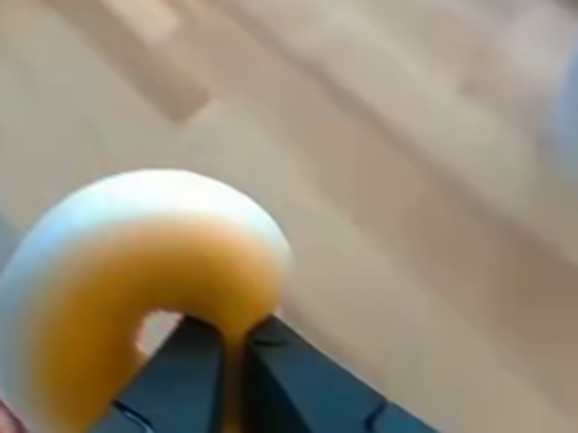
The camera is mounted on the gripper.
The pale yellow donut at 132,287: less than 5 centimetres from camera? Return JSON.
{"answer": false}
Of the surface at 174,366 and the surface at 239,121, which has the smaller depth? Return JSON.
{"answer": "surface at 174,366"}
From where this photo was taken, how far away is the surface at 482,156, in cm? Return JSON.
{"answer_cm": 36.0}
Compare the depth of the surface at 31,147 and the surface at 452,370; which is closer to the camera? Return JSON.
{"answer": "surface at 452,370"}
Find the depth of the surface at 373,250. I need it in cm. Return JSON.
{"answer_cm": 34.2}
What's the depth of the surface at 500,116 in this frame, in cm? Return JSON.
{"answer_cm": 36.9}
